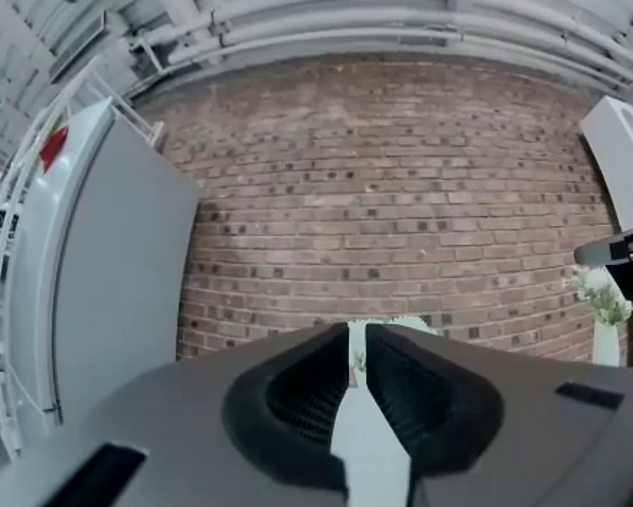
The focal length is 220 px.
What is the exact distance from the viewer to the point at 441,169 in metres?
0.784

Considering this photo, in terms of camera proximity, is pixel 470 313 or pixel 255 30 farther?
pixel 255 30

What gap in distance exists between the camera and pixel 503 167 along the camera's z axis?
2.353ft

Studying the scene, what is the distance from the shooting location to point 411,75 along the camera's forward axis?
0.919 meters

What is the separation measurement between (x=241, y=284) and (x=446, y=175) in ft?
3.178

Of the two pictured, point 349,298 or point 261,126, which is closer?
point 349,298

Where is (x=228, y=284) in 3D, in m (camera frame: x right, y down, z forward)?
(-0.361, 0.132, 0.895)

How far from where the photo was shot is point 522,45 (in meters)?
0.630

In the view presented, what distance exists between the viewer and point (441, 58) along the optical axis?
35.95 inches

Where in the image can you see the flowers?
[400,323]

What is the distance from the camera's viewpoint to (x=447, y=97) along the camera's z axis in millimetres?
845

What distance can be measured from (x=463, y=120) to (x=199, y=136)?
148.1 cm

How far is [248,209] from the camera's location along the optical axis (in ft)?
3.087

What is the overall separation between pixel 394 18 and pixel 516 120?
93.0 cm

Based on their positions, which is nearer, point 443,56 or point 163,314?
point 163,314

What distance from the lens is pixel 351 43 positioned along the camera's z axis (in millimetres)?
1048

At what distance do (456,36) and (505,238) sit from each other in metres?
1.298

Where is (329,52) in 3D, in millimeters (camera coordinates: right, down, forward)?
(35, -1334, 1088)
